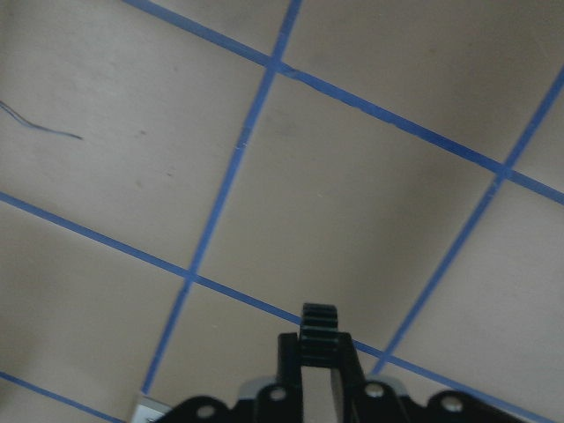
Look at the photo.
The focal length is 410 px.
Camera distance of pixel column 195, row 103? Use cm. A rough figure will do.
39 cm
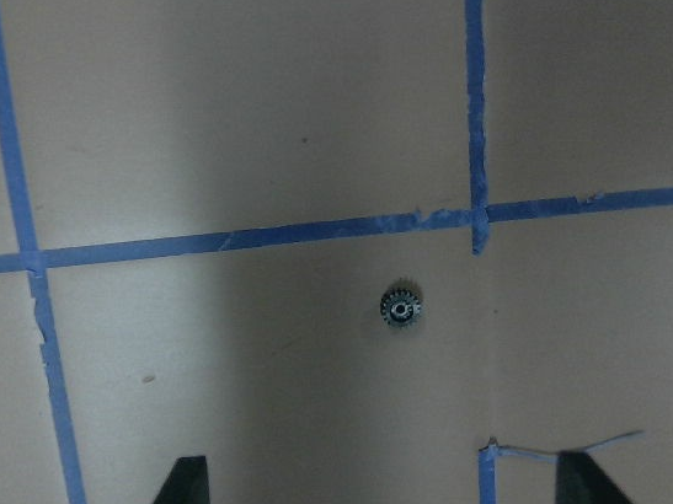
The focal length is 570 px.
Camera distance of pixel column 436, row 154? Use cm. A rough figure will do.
30 cm
